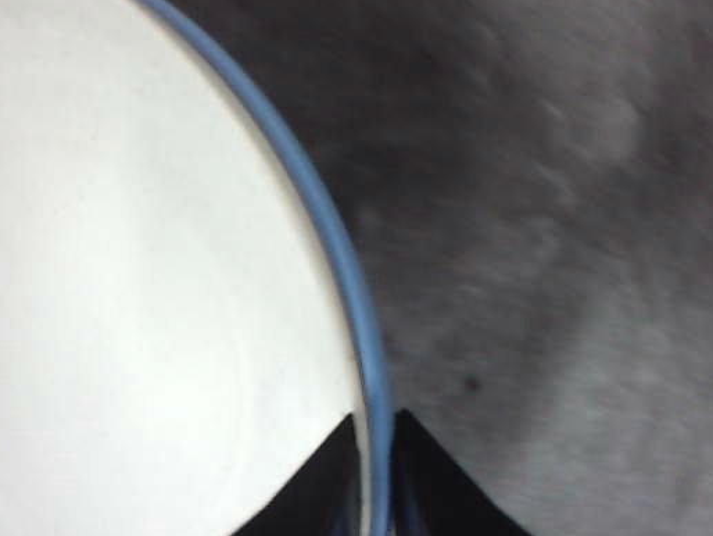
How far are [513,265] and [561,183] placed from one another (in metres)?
0.024

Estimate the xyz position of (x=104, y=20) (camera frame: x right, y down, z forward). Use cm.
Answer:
(-5.3, -5.3, 13.7)

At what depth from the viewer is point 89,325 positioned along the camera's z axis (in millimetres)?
165

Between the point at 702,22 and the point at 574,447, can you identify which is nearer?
the point at 702,22

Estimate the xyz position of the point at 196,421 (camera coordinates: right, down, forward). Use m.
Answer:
(-0.040, 0.038, 0.156)

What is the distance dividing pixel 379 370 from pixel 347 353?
1.5cm

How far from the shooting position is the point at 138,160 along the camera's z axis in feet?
0.486

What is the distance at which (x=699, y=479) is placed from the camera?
0.152 metres

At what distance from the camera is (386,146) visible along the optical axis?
16.9 cm

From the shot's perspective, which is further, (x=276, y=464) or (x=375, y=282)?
(x=375, y=282)

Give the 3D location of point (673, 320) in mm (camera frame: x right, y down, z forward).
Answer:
(76, 13, 149)

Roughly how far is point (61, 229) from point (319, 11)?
8.8cm

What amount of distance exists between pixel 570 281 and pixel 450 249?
0.032 m

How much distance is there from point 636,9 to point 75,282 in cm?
15.1

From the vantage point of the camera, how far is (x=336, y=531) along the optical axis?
8.5 cm

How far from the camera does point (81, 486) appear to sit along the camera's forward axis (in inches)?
6.87

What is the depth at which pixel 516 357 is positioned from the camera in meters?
0.165

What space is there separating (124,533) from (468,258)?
0.389ft

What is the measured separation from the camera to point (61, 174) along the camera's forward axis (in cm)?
15.9

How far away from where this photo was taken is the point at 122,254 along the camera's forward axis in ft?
0.514
